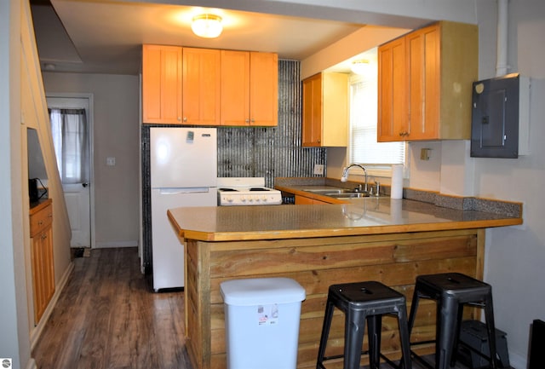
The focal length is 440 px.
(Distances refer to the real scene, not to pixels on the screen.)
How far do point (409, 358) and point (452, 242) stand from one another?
936 mm

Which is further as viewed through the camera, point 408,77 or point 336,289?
point 408,77

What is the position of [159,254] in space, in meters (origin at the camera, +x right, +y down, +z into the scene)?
(-1.08, 0.67, 4.21)

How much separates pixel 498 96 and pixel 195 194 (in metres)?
2.75

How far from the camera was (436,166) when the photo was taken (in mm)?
3379

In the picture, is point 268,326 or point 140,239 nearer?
point 268,326

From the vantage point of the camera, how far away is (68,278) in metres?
4.58

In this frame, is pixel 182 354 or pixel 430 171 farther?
pixel 430 171

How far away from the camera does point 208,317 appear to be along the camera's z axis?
7.55 ft

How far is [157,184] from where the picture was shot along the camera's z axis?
4176 mm

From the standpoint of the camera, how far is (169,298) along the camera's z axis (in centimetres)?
402

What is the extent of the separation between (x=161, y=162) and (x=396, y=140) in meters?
2.17

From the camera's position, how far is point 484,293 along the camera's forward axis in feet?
7.24

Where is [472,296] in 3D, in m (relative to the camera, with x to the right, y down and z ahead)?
(0.99, 0.56, 2.19)

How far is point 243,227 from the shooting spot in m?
2.19

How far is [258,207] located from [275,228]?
2.91 ft

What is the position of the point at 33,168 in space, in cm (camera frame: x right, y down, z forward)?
(-206, -14, 378)

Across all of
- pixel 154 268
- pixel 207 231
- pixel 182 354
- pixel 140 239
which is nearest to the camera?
pixel 207 231

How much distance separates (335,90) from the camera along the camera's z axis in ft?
15.4

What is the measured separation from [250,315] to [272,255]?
417 millimetres

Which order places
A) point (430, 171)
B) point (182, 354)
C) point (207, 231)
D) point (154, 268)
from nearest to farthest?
point (207, 231) → point (182, 354) → point (430, 171) → point (154, 268)

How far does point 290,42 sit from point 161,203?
2.00m

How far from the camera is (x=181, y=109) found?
4.46 metres
